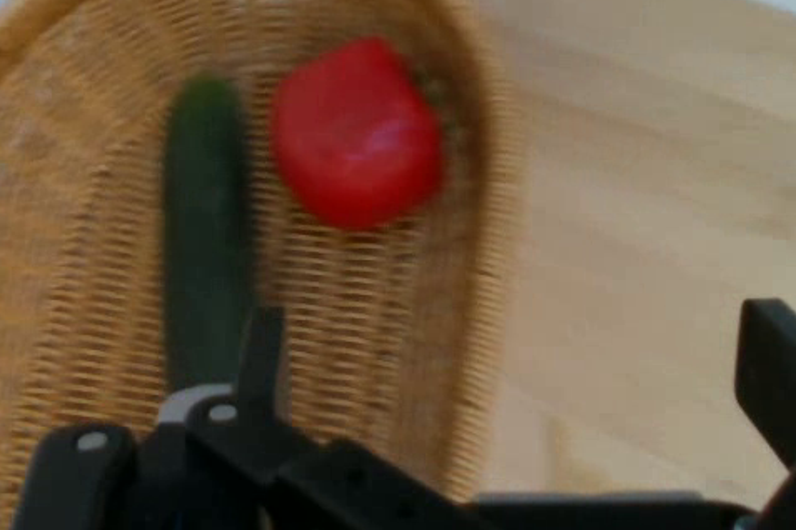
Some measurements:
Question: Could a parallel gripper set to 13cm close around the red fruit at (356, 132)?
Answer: Yep

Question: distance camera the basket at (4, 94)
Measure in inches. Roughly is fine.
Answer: 18in or so.

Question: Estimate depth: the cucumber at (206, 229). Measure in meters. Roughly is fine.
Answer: The depth is 0.41m.

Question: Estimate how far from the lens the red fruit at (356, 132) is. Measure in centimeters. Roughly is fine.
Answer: Maybe 38cm.

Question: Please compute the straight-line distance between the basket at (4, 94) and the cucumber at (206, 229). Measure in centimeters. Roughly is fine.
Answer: Estimated: 12cm.

